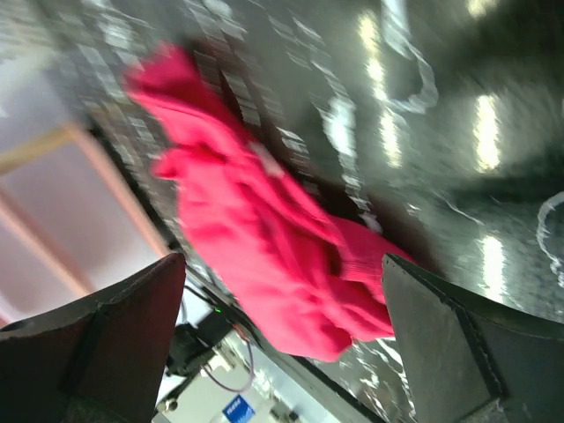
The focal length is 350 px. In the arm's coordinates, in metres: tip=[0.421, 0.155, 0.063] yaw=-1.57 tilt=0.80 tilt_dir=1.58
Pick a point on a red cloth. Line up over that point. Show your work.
Red cloth: at (300, 268)
Where the gripper would land: (359, 195)
Error right in the image ~ -0.013 m
Error up in the image ~ -0.054 m
Image right, in the arm's axes = (cos(yaw), sin(yaw)) = (cos(-1.57), sin(-1.57)) = (0.001, -1.000)
Image up, in the arm's axes = (-sin(yaw), cos(yaw)) = (1.000, 0.001)
Move = error right * image right + error up * image up = -0.013 * (0.001, -1.000) + (-0.054) * (1.000, 0.001) = (-0.054, 0.013) m
New position = tip + move = (0.421, 0.155) + (-0.054, 0.013) = (0.367, 0.168) m
Distance to move = sqrt((-0.054)**2 + 0.013**2) = 0.056 m
Lined up before the move (within 0.02 m)? 0.056 >= 0.02, so no
